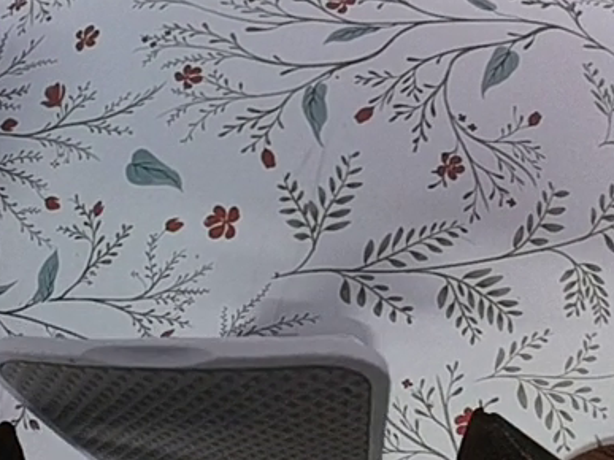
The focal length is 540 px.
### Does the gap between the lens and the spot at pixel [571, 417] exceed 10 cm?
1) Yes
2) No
1

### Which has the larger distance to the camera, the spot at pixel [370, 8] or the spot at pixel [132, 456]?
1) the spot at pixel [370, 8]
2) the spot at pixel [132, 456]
1

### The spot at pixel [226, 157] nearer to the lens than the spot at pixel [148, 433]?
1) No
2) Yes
1

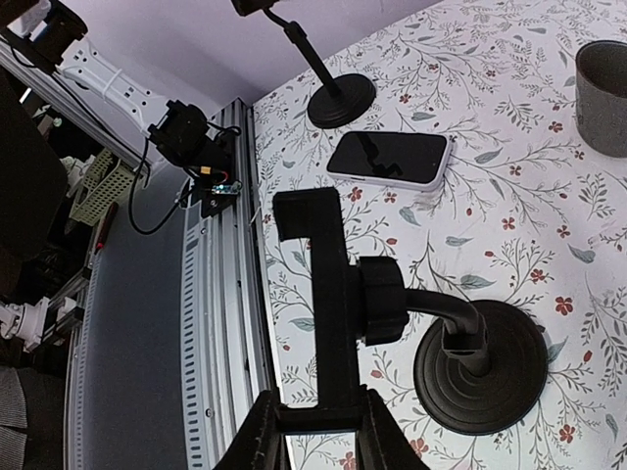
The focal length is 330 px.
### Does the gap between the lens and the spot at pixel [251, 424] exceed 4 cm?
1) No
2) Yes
2

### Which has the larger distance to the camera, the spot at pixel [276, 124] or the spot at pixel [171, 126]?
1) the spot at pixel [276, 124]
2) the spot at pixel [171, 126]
1

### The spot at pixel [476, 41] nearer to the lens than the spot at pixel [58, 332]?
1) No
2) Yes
2

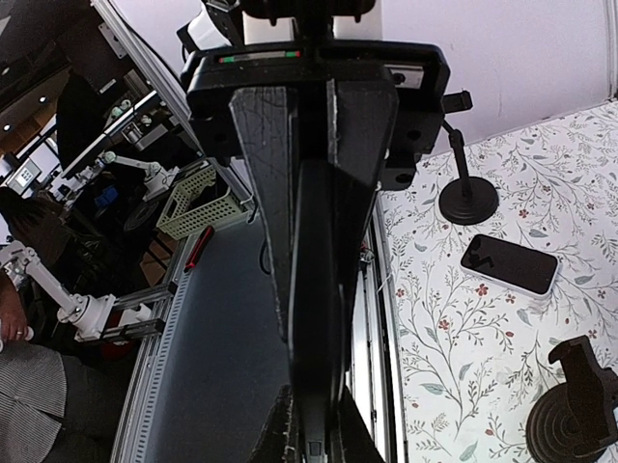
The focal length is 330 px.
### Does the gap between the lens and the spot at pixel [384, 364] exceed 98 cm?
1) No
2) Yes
1

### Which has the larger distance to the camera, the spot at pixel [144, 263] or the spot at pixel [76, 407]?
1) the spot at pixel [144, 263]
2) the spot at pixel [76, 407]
1

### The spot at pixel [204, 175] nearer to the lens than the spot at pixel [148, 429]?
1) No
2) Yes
1

